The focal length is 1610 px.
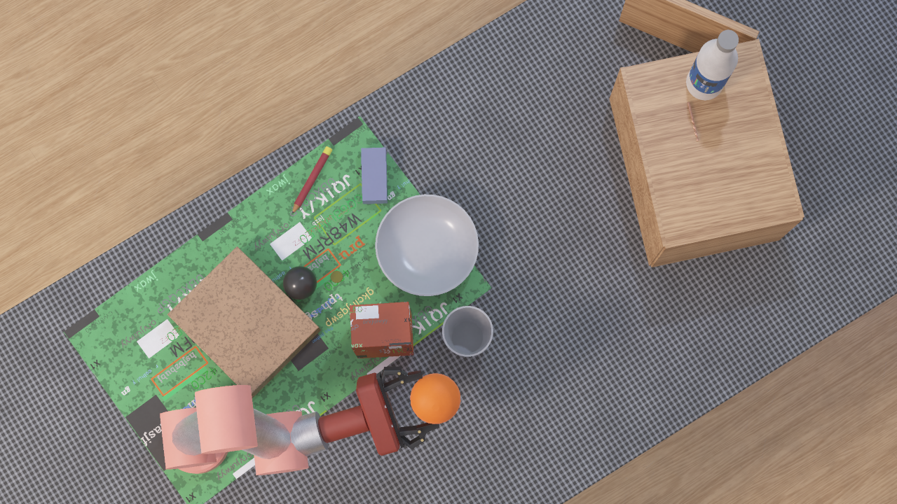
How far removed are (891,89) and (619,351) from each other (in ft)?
2.159

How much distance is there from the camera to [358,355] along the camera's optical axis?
2.658m

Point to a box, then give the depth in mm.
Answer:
(381,330), 2555 mm

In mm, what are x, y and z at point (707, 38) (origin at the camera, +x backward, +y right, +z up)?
(-2696, 433, 358)

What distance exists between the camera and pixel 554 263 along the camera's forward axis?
273.7 cm

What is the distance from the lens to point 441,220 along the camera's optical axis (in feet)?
8.993

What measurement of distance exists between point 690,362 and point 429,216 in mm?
505

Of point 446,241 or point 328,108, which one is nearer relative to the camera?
point 446,241

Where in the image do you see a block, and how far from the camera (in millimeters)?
(374, 176), 2733 millimeters

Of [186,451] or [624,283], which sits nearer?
[186,451]

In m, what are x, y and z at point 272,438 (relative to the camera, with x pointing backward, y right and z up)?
(-2.413, -0.264, -0.280)

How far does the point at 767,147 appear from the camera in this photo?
2573 millimetres

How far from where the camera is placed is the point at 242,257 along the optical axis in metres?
2.693

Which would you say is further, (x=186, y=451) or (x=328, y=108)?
(x=328, y=108)

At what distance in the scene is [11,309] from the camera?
8.957 feet

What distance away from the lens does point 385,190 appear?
272.9 cm

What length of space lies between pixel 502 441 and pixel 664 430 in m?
0.271

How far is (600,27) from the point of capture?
280.6 cm

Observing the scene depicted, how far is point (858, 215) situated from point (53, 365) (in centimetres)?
138.7
